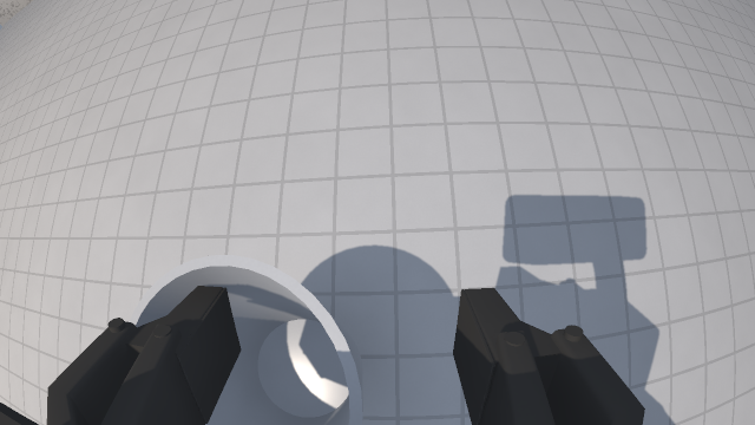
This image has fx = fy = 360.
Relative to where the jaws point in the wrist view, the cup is 4.3 cm down.
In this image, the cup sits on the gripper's left.
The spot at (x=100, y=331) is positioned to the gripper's left.
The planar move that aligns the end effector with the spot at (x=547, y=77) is 11.4 cm right and 8.0 cm up.
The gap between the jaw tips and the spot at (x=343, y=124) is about 12.2 cm.
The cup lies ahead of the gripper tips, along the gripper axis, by 4.2 cm.
